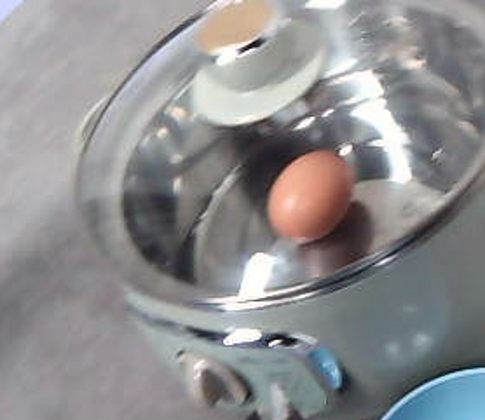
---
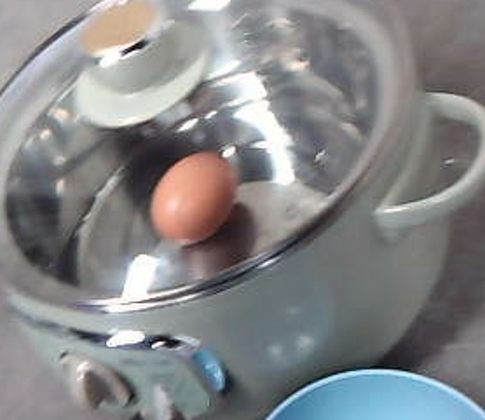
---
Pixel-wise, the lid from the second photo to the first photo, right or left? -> right
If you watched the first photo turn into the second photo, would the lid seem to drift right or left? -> left
